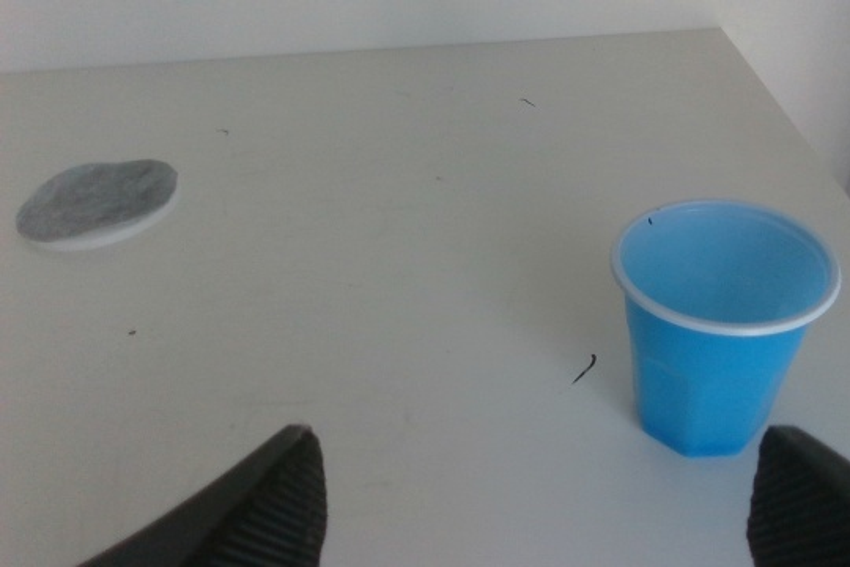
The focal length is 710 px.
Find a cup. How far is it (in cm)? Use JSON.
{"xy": [726, 273], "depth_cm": 26.4}
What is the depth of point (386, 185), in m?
0.428
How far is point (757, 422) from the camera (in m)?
0.252
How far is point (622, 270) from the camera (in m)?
0.230
